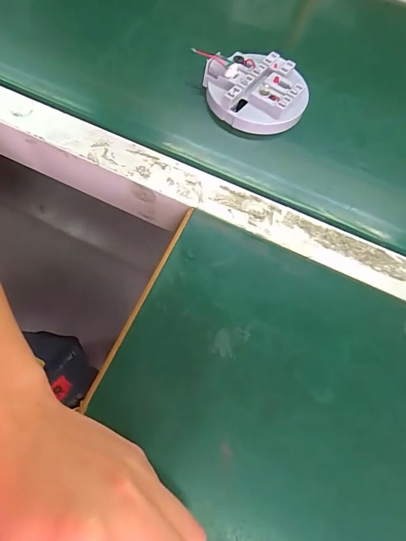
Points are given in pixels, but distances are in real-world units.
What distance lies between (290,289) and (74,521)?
204 millimetres

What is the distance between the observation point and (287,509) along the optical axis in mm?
244

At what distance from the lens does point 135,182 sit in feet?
1.062

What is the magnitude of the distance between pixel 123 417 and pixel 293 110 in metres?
0.316

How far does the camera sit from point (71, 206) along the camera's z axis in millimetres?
1220

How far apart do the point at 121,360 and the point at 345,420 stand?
155 mm

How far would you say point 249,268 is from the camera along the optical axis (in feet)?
0.980

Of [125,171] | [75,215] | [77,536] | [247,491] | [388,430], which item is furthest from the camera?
[75,215]

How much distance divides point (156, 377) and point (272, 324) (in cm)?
9.3

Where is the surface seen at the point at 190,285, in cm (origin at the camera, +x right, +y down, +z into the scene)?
(-1.0, 1.1, 28.7)

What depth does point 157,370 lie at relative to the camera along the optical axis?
0.869 ft

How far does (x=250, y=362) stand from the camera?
274 millimetres

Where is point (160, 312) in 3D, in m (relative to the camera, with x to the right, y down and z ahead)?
(-0.032, 0.030, 0.277)

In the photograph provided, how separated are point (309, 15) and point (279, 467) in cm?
62.6

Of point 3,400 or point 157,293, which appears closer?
point 3,400

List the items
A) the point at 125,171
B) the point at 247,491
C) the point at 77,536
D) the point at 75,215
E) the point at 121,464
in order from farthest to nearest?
the point at 75,215 → the point at 125,171 → the point at 247,491 → the point at 121,464 → the point at 77,536

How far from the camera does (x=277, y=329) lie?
28.4 cm

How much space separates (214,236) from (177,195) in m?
0.052

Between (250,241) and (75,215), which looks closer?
(250,241)

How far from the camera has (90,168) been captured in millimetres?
328

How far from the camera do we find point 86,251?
1.025 meters

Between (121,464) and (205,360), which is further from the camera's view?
(205,360)

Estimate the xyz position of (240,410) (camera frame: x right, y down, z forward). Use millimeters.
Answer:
(24, 93, 261)
